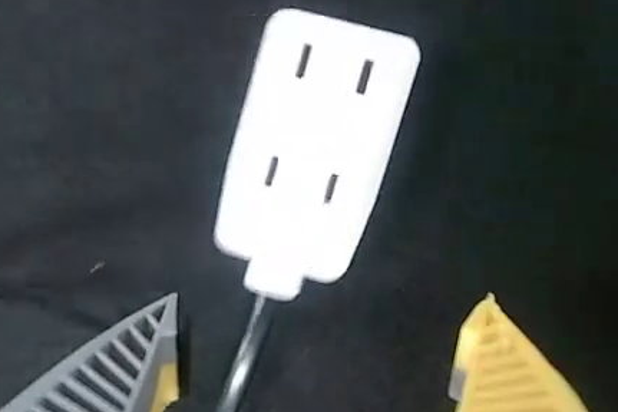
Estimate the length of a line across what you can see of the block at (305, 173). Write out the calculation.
Actual span ~ 5.6 cm
Opposite edges: (272, 296), (348, 22)
Apparent span = sqrt((348 - 272)**2 + (296 - 22)**2) = 284 px
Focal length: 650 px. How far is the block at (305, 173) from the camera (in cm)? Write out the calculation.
Depth = focal length * actual span / apparent span = 650 * 5.6 / 284 = 12.8 cm
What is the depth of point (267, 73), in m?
0.129
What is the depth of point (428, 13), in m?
0.143
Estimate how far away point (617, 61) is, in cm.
13.8
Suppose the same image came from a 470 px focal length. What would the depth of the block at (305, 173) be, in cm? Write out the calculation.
Depth = focal length * actual span / apparent span = 470 * 5.6 / 284 = 9.3 cm
